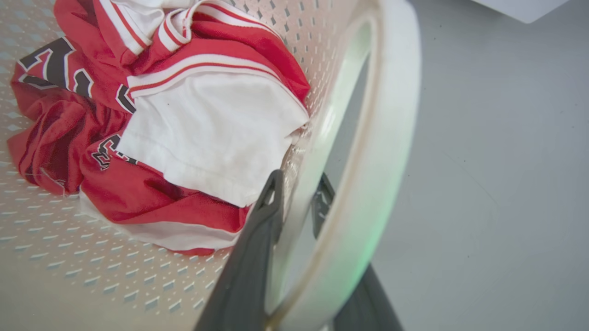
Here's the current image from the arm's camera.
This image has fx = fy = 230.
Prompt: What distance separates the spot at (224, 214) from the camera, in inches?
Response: 8.2 in

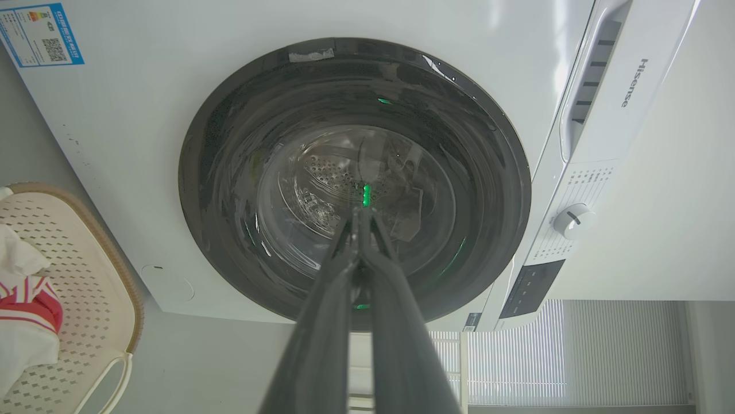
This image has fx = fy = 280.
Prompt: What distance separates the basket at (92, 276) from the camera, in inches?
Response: 16.2 in

